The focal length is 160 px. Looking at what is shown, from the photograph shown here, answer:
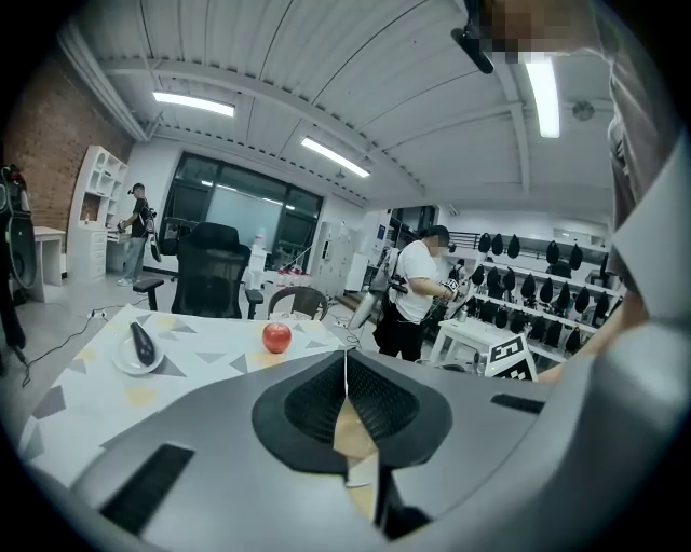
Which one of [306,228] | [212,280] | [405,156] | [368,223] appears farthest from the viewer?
[368,223]

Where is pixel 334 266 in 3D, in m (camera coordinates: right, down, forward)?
(-0.222, -0.121, 3.918)

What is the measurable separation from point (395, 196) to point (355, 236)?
142.6 cm

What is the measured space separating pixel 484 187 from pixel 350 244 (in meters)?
3.100

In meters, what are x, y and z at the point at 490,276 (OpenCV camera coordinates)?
(1.798, 0.058, 1.593)

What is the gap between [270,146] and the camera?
2.579m

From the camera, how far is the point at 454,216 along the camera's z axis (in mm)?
6518

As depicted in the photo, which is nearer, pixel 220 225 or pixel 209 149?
pixel 220 225

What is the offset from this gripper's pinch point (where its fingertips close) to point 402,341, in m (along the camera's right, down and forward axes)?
(0.463, 0.505, 1.097)

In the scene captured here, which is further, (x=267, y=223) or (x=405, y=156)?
(x=267, y=223)

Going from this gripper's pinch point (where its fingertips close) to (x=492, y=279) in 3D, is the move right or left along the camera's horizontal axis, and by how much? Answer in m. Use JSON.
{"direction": "right", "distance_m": 1.805}

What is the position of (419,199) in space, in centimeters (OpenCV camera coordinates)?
(167.8, -159.0, 324.0)

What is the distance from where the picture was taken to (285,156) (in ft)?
9.679

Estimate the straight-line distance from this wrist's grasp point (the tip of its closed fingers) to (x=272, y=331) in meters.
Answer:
0.352

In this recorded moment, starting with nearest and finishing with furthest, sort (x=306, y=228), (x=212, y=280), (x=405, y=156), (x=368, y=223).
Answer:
(x=212, y=280)
(x=405, y=156)
(x=306, y=228)
(x=368, y=223)

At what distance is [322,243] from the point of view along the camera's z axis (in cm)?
374.5

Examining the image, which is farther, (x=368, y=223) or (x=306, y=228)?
(x=368, y=223)

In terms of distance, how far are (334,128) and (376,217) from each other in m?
3.403

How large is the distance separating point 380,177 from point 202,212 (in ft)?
12.692

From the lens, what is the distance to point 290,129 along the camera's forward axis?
2.076 m

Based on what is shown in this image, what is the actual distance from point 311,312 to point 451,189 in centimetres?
329.5

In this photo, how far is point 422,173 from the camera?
2.514m

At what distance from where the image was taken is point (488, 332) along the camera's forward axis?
976 millimetres

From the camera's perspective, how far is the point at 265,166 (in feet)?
9.839

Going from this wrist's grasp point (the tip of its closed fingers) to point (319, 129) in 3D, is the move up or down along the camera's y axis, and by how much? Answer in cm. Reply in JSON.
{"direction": "up", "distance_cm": 224.5}

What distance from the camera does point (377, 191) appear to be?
378.8cm

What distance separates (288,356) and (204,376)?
21.2 centimetres
